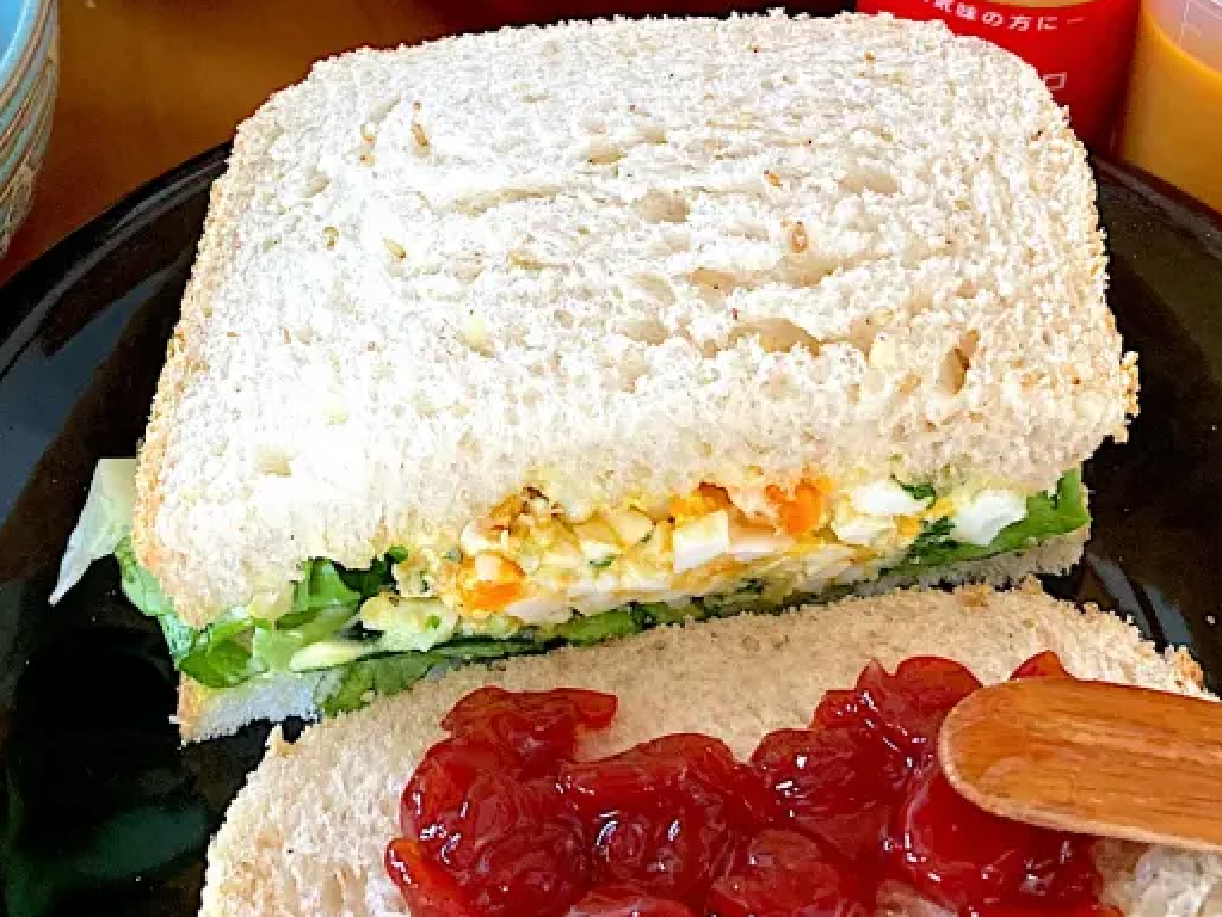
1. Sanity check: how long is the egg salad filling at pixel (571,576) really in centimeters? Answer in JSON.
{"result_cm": 12.2}
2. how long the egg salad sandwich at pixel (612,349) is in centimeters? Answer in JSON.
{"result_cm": 12.1}
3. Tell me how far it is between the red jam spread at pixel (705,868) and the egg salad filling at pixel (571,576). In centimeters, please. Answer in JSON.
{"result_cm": 4.6}
